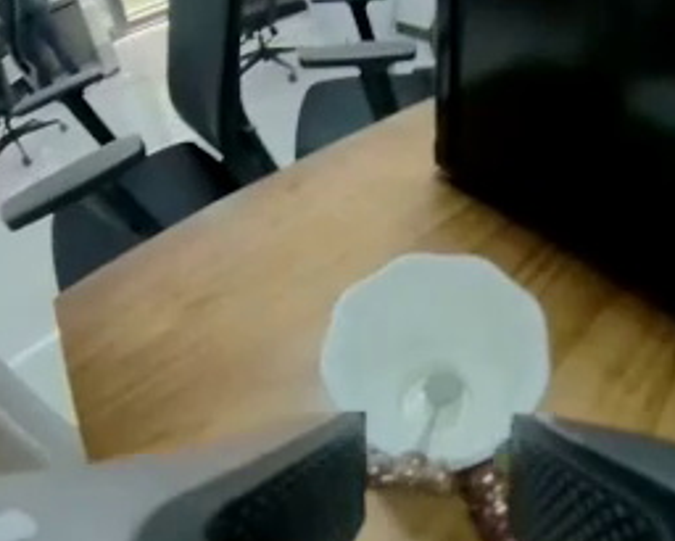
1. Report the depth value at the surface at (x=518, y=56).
9.3 inches.
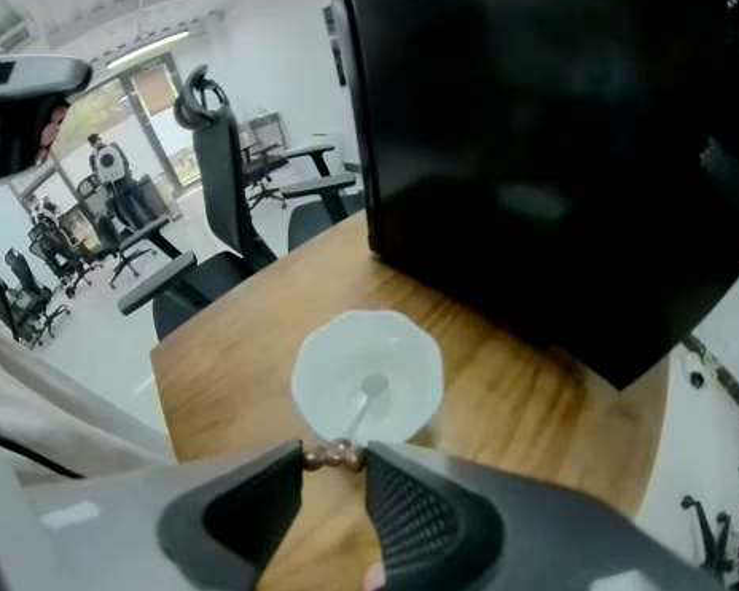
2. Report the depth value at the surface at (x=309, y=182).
28.5 inches.
